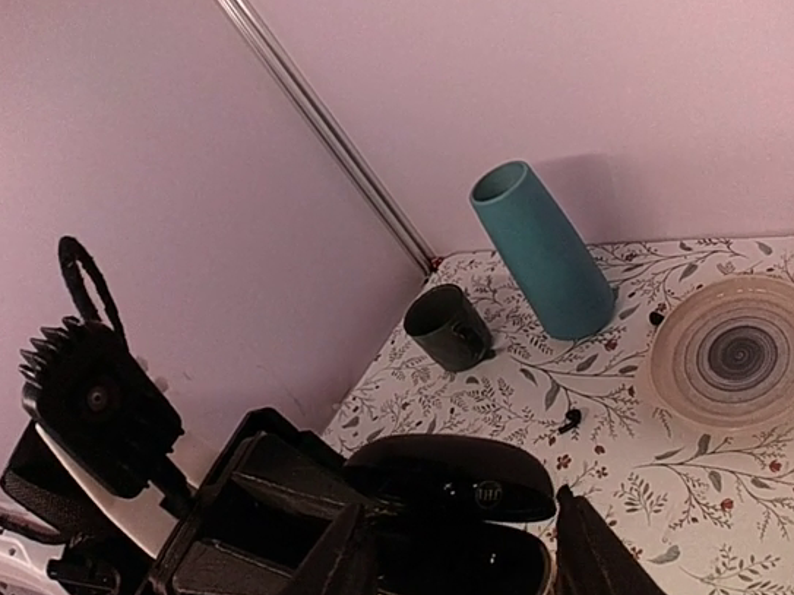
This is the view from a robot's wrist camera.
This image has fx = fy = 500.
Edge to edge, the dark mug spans 8.3 cm.
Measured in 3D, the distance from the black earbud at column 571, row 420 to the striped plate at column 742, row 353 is 19.1 cm.
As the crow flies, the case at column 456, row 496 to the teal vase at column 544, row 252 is 42.4 cm.
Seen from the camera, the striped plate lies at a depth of 43.3 cm.
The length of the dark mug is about 11.7 cm.
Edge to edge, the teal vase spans 8.6 cm.
